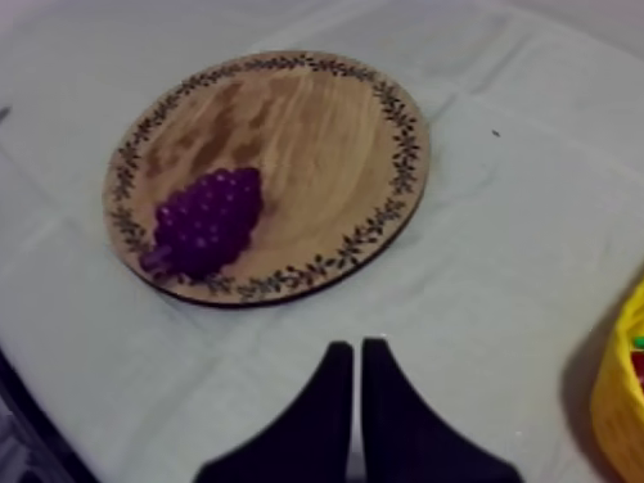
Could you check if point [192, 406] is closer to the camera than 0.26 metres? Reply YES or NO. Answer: NO
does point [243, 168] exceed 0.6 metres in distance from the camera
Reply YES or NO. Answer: NO
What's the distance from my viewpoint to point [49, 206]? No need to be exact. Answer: Maybe 46 centimetres.
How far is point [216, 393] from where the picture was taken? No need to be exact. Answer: Somewhere near 34 centimetres.
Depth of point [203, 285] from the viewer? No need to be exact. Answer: 37 centimetres.
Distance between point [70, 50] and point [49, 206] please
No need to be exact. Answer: Around 30 centimetres.
